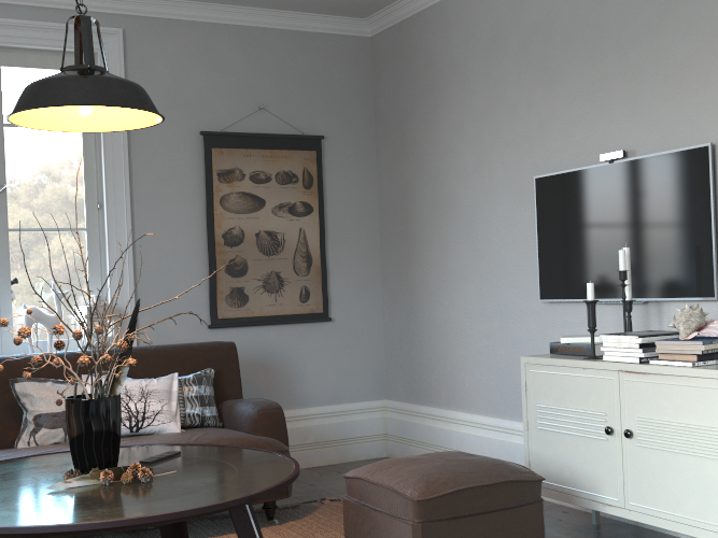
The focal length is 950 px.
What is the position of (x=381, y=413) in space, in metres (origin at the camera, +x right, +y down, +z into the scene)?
(0.14, 0.91, 5.99)

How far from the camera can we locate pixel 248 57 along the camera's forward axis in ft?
18.6

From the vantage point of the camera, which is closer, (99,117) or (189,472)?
(189,472)

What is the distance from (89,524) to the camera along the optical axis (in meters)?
2.47

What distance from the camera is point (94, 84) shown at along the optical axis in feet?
9.65

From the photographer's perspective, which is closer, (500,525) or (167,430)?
(500,525)

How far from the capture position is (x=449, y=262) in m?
5.38

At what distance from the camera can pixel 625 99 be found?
416 centimetres

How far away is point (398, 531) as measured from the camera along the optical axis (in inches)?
125

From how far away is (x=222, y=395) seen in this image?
191 inches

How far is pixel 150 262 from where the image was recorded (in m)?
5.35

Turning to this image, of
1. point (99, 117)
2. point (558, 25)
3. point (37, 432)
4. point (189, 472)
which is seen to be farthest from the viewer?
point (558, 25)

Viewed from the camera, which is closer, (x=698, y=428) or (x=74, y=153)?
(x=698, y=428)

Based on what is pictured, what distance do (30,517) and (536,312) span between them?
2.82 m

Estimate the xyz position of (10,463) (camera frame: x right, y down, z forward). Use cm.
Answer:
(-128, 71, 346)

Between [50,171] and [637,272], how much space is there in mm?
3095

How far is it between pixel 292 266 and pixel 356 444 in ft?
3.88

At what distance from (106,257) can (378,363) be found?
5.99ft

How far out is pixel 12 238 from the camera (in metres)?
5.04

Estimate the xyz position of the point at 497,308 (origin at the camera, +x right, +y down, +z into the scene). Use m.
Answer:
(0.72, 0.21, 4.99)

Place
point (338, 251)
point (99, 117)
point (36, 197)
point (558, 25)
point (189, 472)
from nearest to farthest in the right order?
point (189, 472)
point (99, 117)
point (558, 25)
point (36, 197)
point (338, 251)

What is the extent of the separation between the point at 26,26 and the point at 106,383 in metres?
2.72

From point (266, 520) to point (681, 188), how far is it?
7.66 ft
